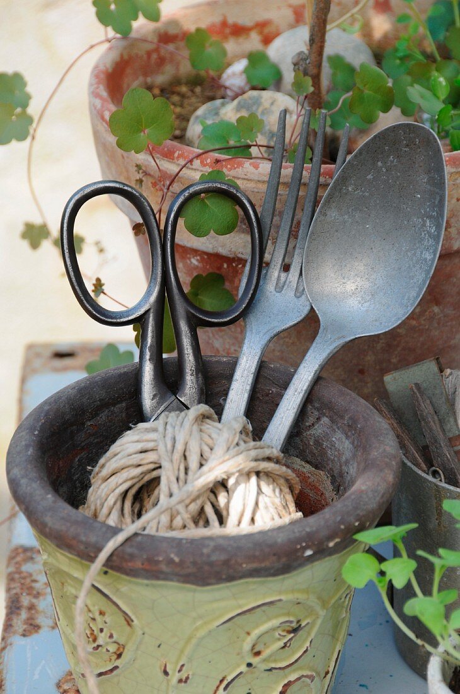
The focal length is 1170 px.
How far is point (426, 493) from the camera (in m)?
0.392
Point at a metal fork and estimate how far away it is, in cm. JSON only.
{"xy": [273, 281], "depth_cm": 41.0}
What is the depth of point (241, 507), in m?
0.346
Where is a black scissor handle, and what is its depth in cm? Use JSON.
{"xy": [189, 310], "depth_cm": 39.2}
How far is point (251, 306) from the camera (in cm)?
40.5
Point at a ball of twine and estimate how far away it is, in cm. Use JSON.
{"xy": [200, 469], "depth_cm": 34.5}
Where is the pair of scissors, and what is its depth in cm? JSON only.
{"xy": [159, 289], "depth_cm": 38.8}
